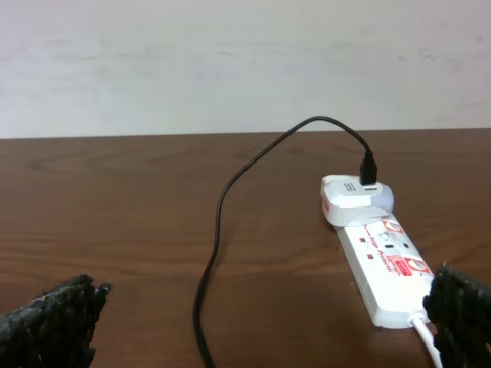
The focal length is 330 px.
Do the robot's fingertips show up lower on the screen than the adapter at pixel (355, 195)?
yes
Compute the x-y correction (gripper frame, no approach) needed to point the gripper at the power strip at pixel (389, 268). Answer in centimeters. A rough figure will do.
12 centimeters right, 12 centimeters down
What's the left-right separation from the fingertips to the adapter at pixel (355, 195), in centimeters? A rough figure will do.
10 centimeters right
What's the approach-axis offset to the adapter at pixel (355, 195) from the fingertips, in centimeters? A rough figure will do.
23 centimeters
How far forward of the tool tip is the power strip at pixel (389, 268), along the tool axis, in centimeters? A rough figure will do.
17 centimeters
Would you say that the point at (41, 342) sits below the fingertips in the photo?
yes
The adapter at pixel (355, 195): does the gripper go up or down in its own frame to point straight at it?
down
